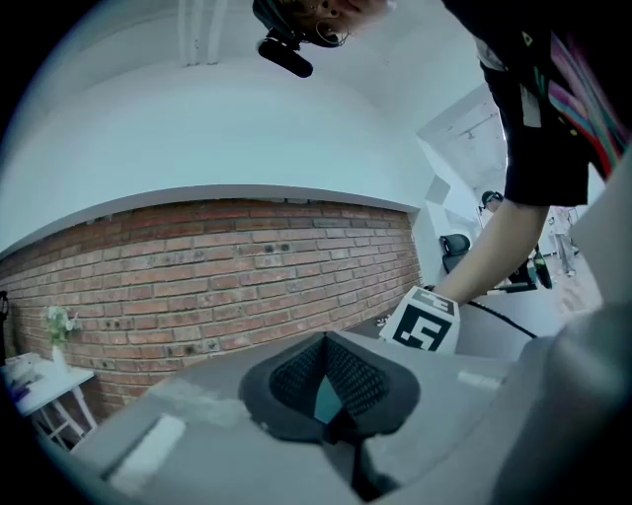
From where this photo was taken, how far away is the brick wall at 228,267?
=> Close to 532 mm.
So which is further, the surface at 253,276 or the surface at 351,149?
=> The surface at 351,149 lies farther out.
Estimate the distance that separates the brick wall at 228,267 and the surface at 218,327.
=> My estimate is 235 mm.
